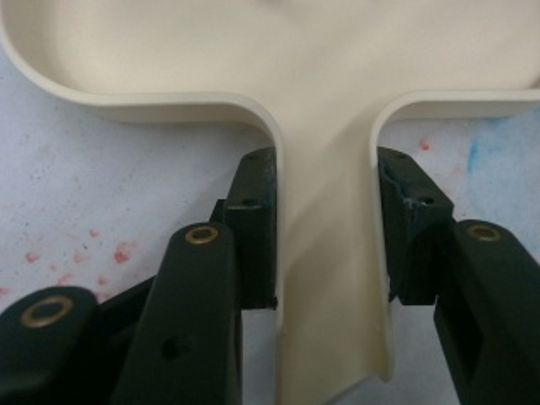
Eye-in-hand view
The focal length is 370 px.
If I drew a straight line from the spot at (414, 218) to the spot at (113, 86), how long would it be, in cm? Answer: Roughly 9.0 cm.
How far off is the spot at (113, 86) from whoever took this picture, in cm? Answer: It's 10.9 cm away.
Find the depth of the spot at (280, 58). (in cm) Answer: I'd estimate 10.8 cm.
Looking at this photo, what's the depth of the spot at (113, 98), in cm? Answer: Estimated at 9.0 cm.
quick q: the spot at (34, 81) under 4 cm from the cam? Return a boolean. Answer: False
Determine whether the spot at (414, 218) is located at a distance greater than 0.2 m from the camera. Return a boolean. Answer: False
